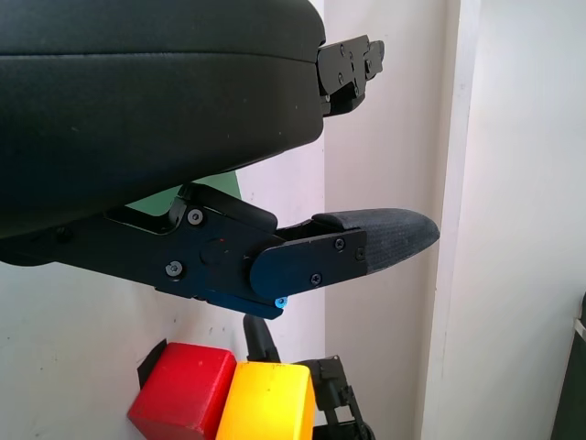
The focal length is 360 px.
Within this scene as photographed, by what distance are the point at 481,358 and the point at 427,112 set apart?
473 millimetres

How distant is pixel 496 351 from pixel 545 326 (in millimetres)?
95

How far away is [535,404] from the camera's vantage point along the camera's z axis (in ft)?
2.253

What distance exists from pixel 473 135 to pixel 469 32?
0.153 meters

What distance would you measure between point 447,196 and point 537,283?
0.244m

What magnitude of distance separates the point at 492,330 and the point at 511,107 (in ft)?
1.300

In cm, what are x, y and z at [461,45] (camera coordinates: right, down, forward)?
(24.5, -24.9, 51.7)

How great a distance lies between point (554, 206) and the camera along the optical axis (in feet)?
1.927

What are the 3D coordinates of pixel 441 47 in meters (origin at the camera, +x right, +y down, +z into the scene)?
(0.228, -0.258, 0.543)

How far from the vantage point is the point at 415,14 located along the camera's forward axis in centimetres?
54.4

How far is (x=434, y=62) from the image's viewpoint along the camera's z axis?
0.552 meters

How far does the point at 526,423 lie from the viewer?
2.291 ft

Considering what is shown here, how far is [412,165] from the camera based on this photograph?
599 millimetres

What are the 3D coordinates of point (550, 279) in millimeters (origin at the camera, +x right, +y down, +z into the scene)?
(450, 109, 620)

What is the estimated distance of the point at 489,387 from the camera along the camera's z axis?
0.692m

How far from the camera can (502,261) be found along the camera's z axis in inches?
24.56

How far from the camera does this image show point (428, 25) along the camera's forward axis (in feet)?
1.783

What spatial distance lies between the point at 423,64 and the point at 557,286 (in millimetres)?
447
